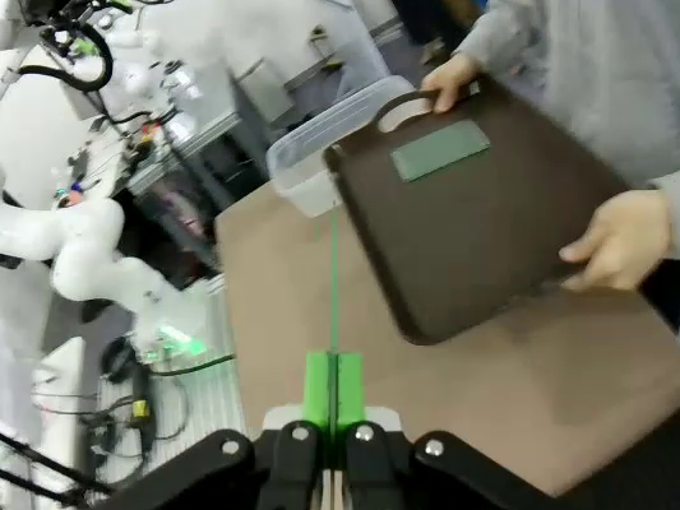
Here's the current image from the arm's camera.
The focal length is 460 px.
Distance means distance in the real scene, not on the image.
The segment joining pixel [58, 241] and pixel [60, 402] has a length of 54cm.
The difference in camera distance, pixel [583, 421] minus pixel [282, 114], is -271cm.
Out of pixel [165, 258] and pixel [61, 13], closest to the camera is pixel [61, 13].
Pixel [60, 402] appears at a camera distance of 108cm.
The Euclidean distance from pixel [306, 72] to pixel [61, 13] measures 287cm.
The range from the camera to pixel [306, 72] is 323cm.
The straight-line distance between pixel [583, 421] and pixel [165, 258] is 263cm.
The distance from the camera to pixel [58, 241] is 84cm.
